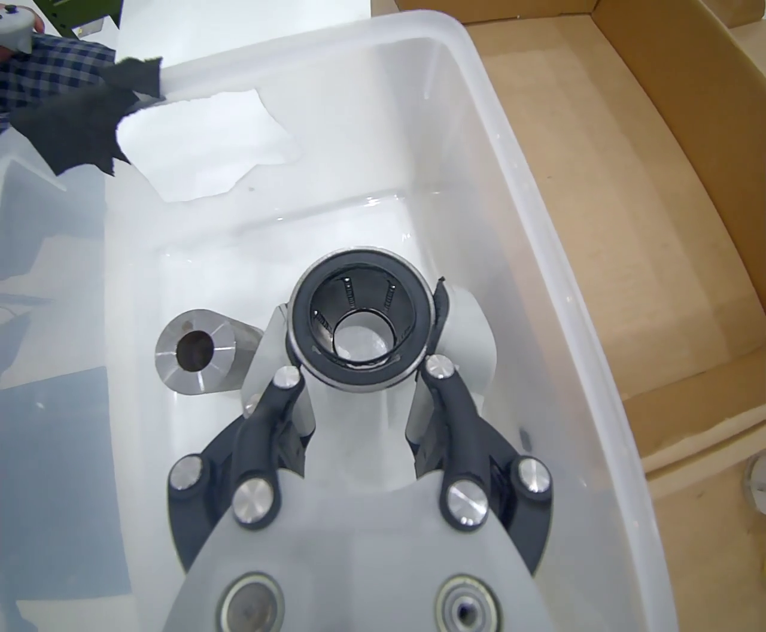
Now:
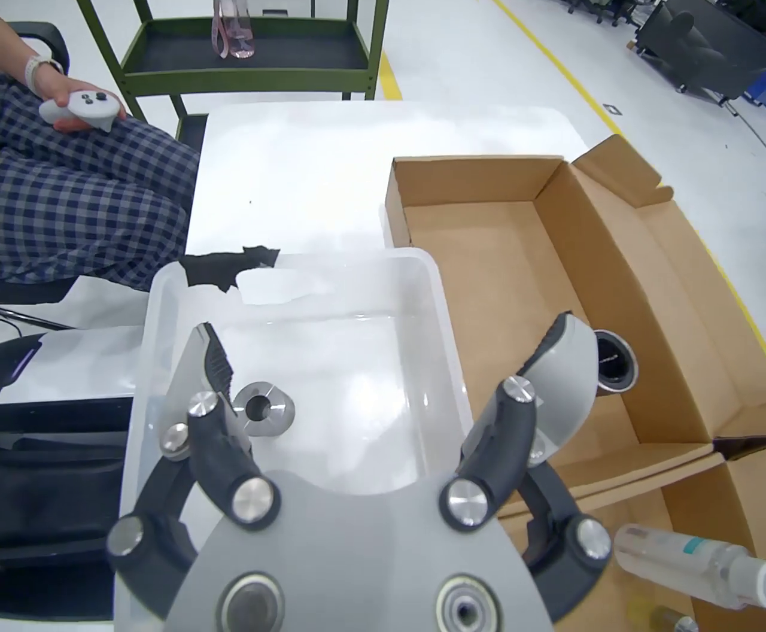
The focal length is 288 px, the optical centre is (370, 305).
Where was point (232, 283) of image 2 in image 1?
[115, 154]
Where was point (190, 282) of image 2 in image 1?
[54, 166]
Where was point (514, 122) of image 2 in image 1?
out of view
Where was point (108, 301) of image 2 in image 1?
hidden
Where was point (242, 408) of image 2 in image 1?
[170, 352]
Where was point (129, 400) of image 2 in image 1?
hidden
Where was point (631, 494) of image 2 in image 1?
out of view
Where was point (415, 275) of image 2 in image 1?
[429, 88]
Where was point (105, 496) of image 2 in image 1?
hidden
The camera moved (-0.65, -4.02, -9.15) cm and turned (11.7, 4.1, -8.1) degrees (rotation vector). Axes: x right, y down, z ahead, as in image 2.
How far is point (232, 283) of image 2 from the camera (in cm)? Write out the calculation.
Match in image 1: (115, 154)
Lens distortion: too large to triangulate
Estimated depth ≈ 21.7 cm
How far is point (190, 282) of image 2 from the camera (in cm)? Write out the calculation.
Match in image 1: (54, 166)
Lens distortion: too large to triangulate
Estimated depth ≈ 20.9 cm
